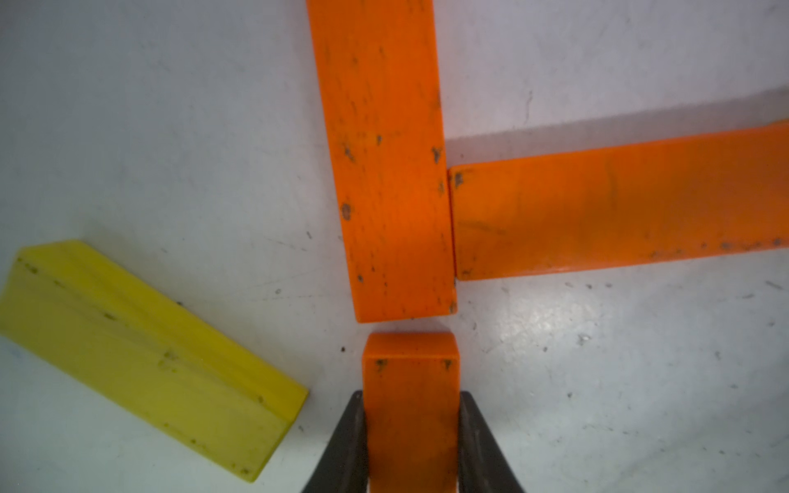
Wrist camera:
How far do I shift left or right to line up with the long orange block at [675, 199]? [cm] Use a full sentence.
Compared with the fingertips, the long orange block at [675, 199] sits off to the side by 6.5 cm to the right.
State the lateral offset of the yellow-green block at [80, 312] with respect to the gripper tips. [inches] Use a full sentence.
To be in line with the yellow-green block at [80, 312], the fingertips should slide 3.5 in to the left.
